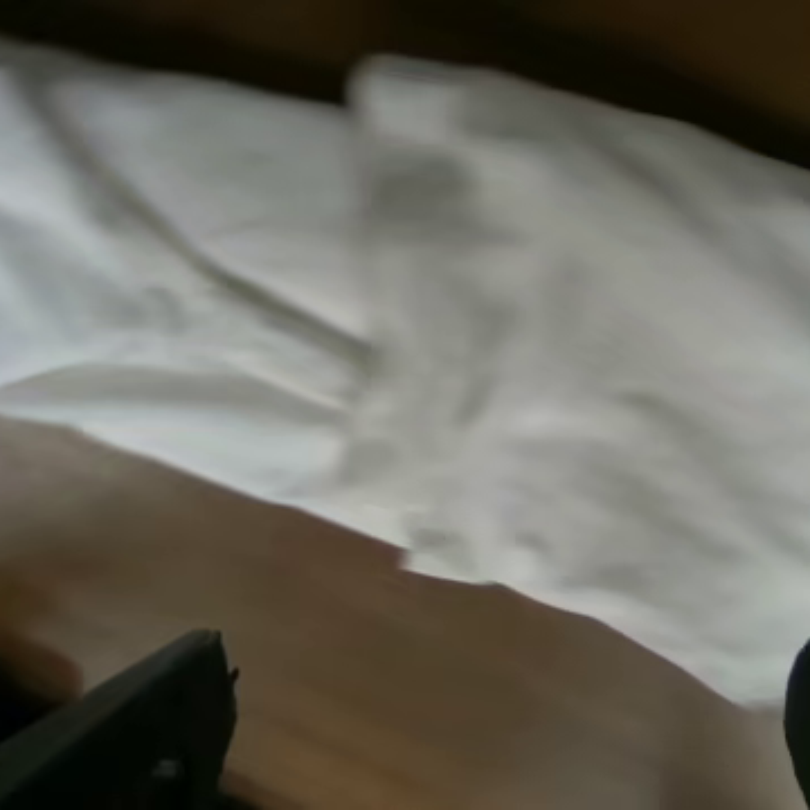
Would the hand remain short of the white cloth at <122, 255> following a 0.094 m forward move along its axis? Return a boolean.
true
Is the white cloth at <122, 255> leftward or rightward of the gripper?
left
